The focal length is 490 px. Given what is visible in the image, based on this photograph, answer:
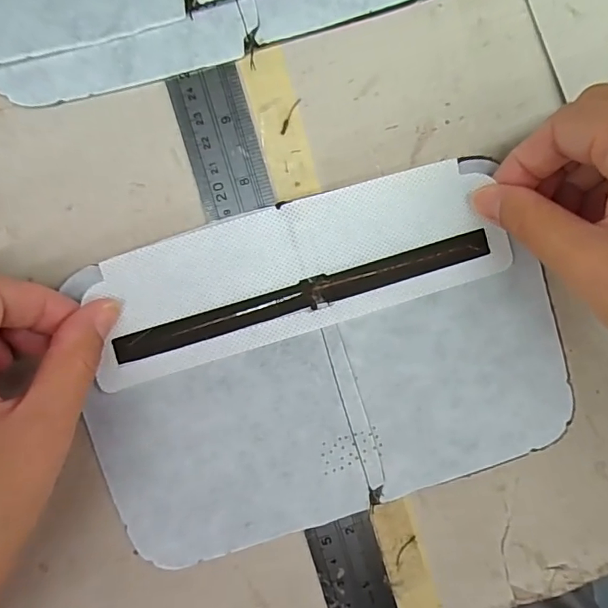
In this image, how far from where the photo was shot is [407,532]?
0.213m

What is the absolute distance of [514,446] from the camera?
0.698 ft

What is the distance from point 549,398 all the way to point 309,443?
10.7 cm

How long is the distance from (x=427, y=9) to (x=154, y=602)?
27.2 cm

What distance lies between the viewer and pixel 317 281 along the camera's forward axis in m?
0.204

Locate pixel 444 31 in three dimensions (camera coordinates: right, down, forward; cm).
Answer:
(5.9, -11.4, 20.4)

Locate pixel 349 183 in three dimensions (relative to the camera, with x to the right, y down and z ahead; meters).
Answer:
(0.019, -0.051, 0.205)

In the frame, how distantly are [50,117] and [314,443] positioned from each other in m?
0.170

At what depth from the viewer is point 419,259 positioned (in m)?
0.208

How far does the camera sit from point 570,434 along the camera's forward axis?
8.49 inches

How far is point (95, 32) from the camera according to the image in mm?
190

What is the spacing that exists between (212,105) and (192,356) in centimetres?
10.3

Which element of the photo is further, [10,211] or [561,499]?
[561,499]

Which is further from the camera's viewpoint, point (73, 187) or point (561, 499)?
point (561, 499)

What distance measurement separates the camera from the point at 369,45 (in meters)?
0.201

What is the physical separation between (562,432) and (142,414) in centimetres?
18.1

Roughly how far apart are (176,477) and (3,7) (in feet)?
0.643

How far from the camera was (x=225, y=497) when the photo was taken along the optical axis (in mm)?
205

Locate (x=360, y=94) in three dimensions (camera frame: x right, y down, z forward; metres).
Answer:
(0.023, -0.087, 0.203)

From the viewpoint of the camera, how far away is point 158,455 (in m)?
0.204
